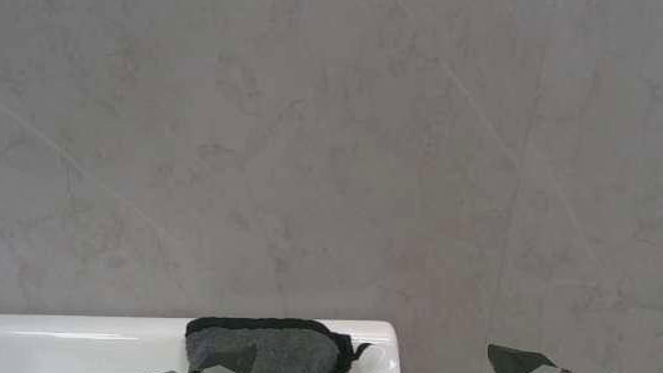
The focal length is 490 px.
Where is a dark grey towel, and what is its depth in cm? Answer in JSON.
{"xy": [289, 356], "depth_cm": 26.0}
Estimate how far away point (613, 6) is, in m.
0.295
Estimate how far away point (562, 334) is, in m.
0.369
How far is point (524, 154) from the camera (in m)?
0.318
